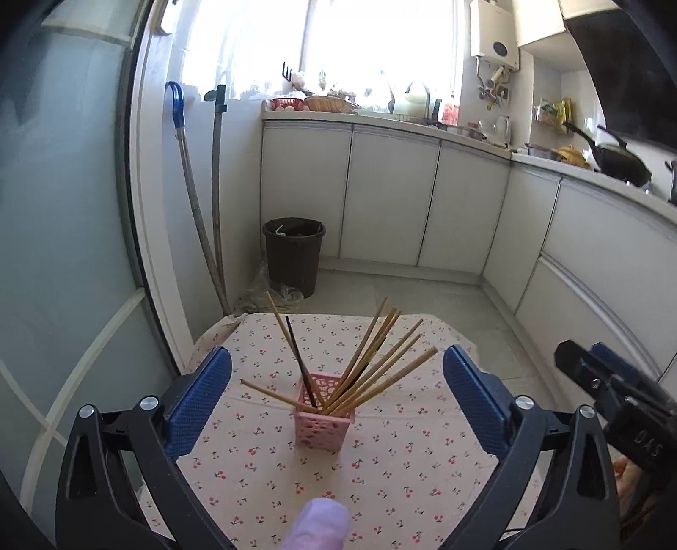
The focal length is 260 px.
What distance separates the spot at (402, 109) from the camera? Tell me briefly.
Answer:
Its depth is about 1.311 meters.
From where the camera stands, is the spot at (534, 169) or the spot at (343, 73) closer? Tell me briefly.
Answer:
Pretty sure it's the spot at (534, 169).
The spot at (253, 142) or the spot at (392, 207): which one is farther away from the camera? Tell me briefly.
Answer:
It's the spot at (392, 207).
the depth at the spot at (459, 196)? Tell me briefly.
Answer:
Approximately 1.121 meters.
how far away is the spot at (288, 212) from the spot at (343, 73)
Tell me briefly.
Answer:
My estimate is 1.118 meters.
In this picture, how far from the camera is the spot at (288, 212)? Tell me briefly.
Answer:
I'd estimate 1.200 meters.
